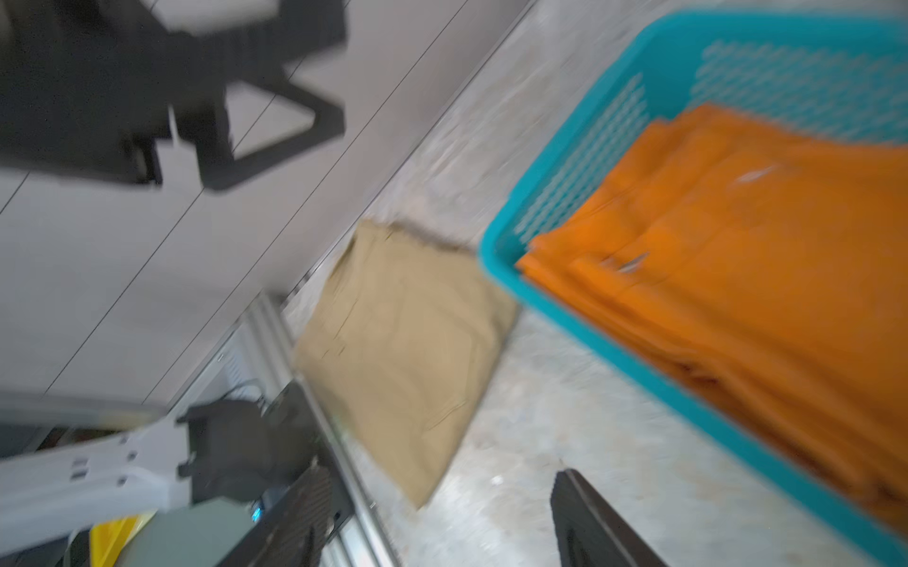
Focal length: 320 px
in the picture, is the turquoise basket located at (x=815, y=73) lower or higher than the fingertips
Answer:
higher
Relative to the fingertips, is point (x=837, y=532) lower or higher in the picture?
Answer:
lower
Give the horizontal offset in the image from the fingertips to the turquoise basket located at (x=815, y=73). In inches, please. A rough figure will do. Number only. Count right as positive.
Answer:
10
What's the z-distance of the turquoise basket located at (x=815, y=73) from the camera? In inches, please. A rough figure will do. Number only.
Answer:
9
